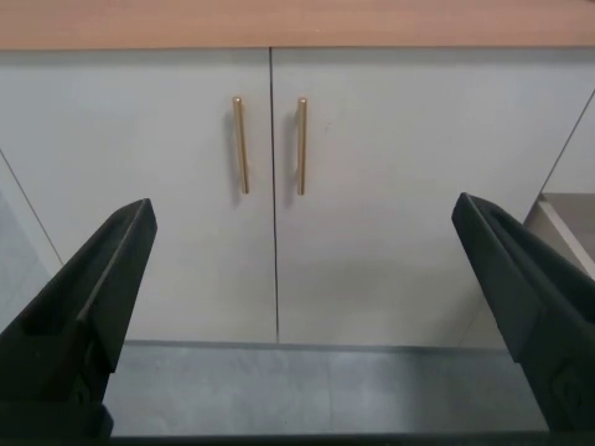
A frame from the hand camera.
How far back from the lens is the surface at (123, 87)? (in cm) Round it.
The surface at (123, 87) sits about 45 centimeters away.
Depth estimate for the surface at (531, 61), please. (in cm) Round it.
The camera is 45 centimeters from the surface at (531, 61).
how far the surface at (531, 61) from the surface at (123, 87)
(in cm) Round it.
Close to 46 centimeters.
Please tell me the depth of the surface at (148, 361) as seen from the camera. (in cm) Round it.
Approximately 87 centimeters.
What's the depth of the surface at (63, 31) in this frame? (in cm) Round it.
Somewhere near 40 centimeters.
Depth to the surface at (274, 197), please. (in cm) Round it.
Depth: 57 centimeters.
